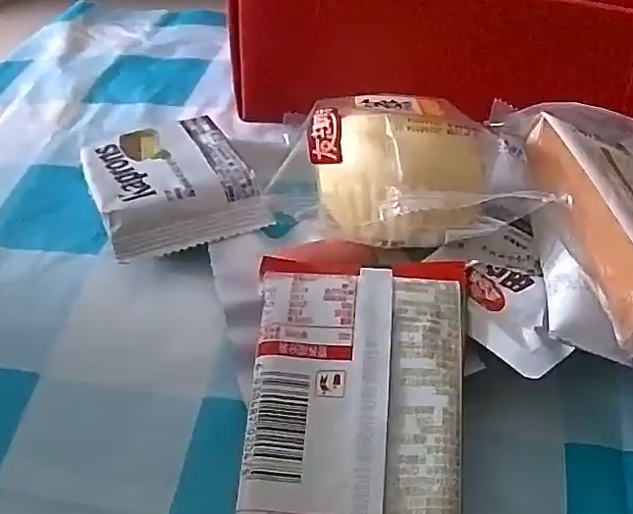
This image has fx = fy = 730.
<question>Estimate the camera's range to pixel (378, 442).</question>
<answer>approx. 18.5 cm</answer>
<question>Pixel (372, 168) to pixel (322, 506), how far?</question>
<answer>approx. 10.8 cm</answer>
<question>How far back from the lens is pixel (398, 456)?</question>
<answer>approx. 18.3 cm</answer>
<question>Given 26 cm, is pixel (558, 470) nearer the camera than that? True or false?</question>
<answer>true</answer>
